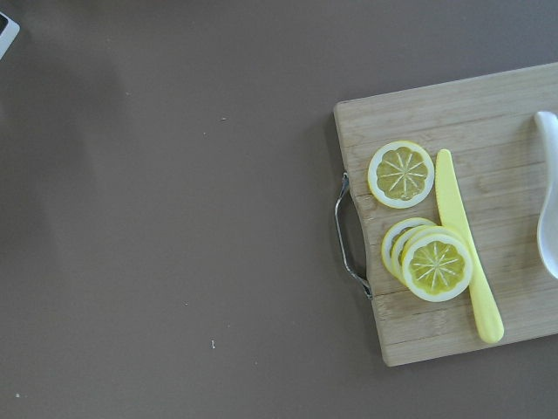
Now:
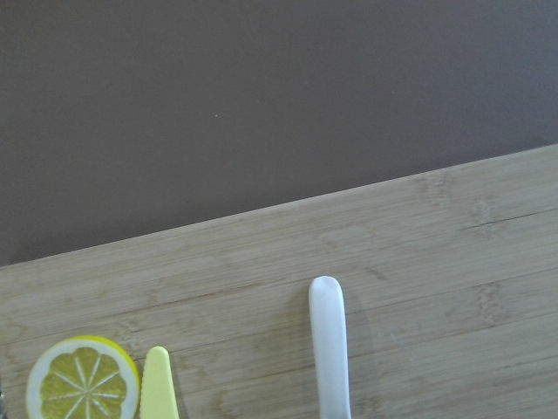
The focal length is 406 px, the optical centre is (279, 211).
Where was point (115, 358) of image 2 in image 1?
[421, 153]
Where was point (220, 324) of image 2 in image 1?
[479, 138]
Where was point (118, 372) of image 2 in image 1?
[422, 162]
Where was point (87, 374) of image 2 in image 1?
[404, 163]
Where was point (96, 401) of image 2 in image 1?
[410, 178]
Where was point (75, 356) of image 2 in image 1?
[397, 152]
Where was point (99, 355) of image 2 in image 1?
[411, 152]
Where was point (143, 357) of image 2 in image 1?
[435, 155]
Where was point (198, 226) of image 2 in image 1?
[466, 80]
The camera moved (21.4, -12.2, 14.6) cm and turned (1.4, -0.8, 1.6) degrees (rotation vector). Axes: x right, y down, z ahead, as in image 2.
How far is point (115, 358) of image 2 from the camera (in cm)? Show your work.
Same point in image 1: (421, 153)
Lens distortion: small
Without the rotation = (421, 153) rotated by (-1.4, 0.8, -1.6) degrees = (425, 159)
Disparity in x = 425 - 115 = 310 px
Pixels from centre = 425 - 279 = 146 px
Depth = (focal length · move right - pixels from centre · move ahead) / disparity = (406 · 21.4 - 146 · 14.6) / 310 = (8688.4 - 2131.6) / 310 = 6556.8 / 310 = 21.2 cm
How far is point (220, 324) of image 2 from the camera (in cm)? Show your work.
Same point in image 1: (479, 138)
Lens distortion: small
Without the rotation = (479, 138) rotated by (-1.4, 0.8, -1.6) degrees = (483, 142)
Disparity in x = 483 - 220 = 263 px
Pixels from centre = 483 - 279 = 204 px
Depth = (focal length · move right - pixels from centre · move ahead) / disparity = (406 · 21.4 - 204 · 14.6) / 263 = (8688.4 - 2978.4) / 263 = 5710 / 263 = 21.7 cm
